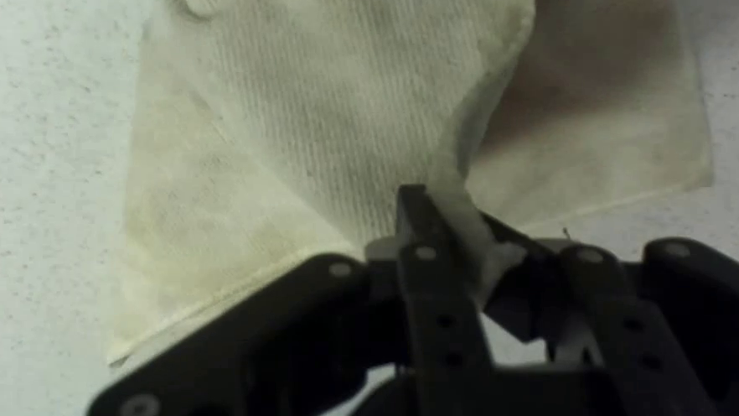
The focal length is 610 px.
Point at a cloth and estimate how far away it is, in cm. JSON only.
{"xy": [338, 32], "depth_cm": 19.5}
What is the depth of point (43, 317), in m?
0.309
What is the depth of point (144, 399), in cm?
8.7
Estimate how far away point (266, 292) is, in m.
0.113
